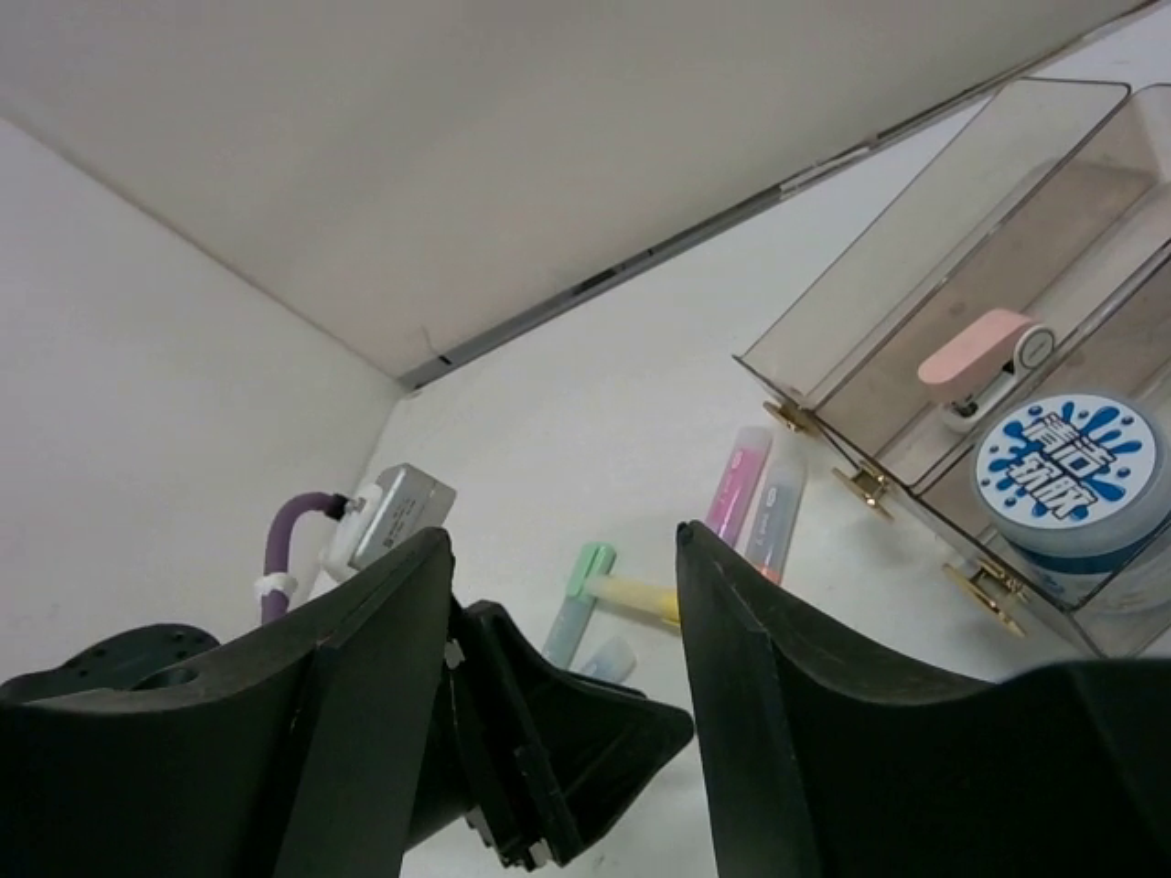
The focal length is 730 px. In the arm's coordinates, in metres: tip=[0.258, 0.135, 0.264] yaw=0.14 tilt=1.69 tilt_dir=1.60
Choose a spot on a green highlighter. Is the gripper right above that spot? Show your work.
Green highlighter: at (595, 558)
Where the gripper would land: (1013, 857)
Gap right in the picture ~ -0.185 m
Gap up in the picture ~ 0.236 m
Picture right, in the arm's axes = (cos(yaw), sin(yaw)) = (cos(0.14), sin(0.14)) = (0.990, 0.140)
Picture up, in the arm's axes = (-sin(yaw), cos(yaw)) = (-0.140, 0.990)
Move = gap right * picture right + gap up * picture up = -0.185 * (0.990, 0.140) + 0.236 * (-0.140, 0.990) = (-0.216, 0.208) m
Target = tip + move = (0.258, 0.135) + (-0.216, 0.208) = (0.042, 0.343) m
Distance to move = sqrt((-0.216)**2 + 0.208**2) = 0.300 m
Lined up (within 0.02 m)? 0.300 >= 0.02, so no
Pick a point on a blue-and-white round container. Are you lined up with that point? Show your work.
Blue-and-white round container: at (1071, 467)
Where the gripper would land: (1013, 857)
Gap right in the picture ~ 0.090 m
Gap up in the picture ~ 0.089 m
Picture right, in the arm's axes = (cos(yaw), sin(yaw)) = (cos(0.14), sin(0.14)) = (0.990, 0.140)
Picture up, in the arm's axes = (-sin(yaw), cos(yaw)) = (-0.140, 0.990)
Move = gap right * picture right + gap up * picture up = 0.090 * (0.990, 0.140) + 0.089 * (-0.140, 0.990) = (0.077, 0.101) m
Target = tip + move = (0.258, 0.135) + (0.077, 0.101) = (0.335, 0.236) m
Distance to move = sqrt(0.077**2 + 0.101**2) = 0.127 m
Lined up (within 0.02 m)? 0.127 >= 0.02, so no
